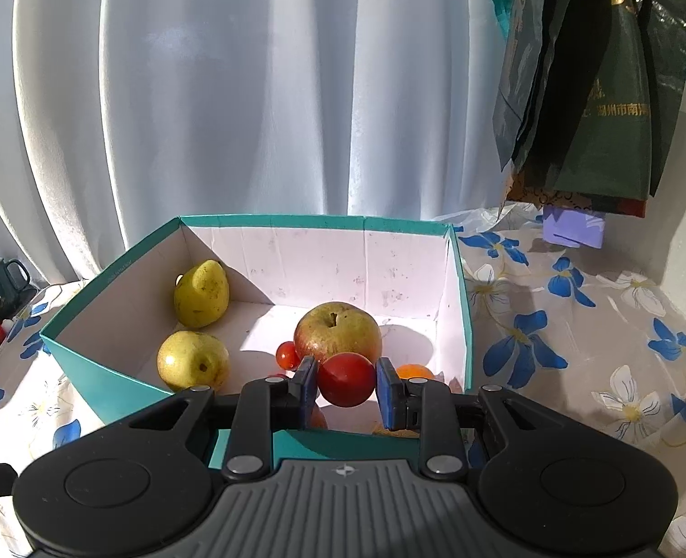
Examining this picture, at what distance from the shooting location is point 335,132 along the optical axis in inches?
17.30

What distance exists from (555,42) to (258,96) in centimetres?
35.6

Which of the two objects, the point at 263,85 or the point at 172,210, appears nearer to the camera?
the point at 263,85

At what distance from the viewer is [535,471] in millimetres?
48

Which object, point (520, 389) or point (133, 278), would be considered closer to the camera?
point (520, 389)

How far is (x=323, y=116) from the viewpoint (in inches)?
16.59

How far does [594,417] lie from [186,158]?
1.788 ft

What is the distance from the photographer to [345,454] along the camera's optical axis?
5.15 inches

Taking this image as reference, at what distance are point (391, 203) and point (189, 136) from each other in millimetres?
310

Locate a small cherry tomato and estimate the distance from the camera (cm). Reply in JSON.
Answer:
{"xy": [288, 354], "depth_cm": 28.4}

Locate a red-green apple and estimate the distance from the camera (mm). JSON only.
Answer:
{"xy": [338, 331], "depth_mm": 251}

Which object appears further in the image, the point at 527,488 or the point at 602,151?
the point at 602,151

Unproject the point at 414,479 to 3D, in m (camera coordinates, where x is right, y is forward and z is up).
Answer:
(0.013, 0.052, -0.035)

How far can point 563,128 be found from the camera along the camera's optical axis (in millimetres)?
254

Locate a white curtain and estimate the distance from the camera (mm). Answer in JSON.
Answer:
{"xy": [250, 115], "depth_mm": 404}

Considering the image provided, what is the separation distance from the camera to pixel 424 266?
12.16 inches

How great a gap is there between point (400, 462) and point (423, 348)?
26.1cm

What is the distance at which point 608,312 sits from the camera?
1.056 feet

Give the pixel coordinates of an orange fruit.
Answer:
(414, 370)

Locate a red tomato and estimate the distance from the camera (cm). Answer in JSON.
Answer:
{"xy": [346, 379], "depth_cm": 12.3}

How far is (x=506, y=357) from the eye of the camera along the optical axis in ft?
0.926

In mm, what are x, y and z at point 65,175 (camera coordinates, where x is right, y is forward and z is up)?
(-396, 345, 149)
